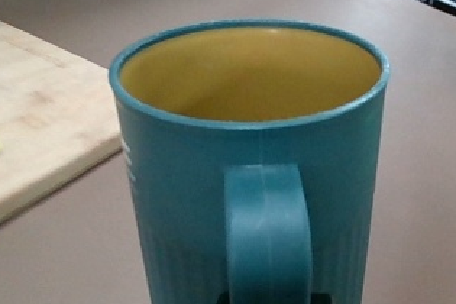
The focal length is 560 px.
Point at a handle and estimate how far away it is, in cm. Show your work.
Position in the image: (268, 239)
Opposite edges: (230, 301), (308, 298)
Size in pixels = √((308 − 230)² + (301 − 298)²) = 78 px
True size ≈ 1.7 cm
Distance = focal length × true size / size in pixels = 560 × 1.7 / 78 = 12.2 cm
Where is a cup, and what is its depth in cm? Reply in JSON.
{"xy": [252, 107], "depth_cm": 20.0}
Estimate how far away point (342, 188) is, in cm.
14.4
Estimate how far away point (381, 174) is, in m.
0.504
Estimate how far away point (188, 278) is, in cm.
15.0
